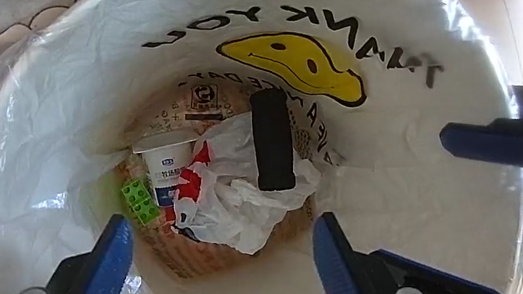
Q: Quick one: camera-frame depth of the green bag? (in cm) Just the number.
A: green bag not visible
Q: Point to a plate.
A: no plate visible
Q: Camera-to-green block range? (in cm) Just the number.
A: 36.4
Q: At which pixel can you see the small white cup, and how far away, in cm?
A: (166, 165), 34.7cm
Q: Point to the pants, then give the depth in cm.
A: not in the image
